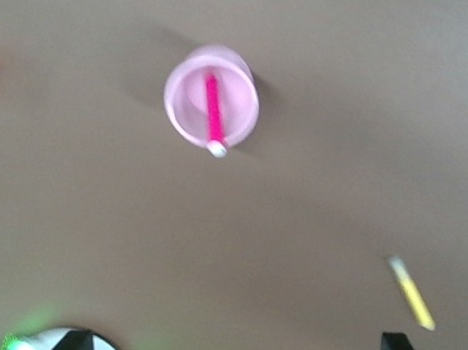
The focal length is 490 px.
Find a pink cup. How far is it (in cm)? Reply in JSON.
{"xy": [242, 115], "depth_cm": 53.8}
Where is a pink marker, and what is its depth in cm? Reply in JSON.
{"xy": [217, 140], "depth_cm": 48.5}
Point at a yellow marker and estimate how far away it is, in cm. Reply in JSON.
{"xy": [417, 303], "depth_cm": 69.5}
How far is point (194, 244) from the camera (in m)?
0.654
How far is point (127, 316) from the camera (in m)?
0.699
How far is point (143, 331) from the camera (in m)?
0.710
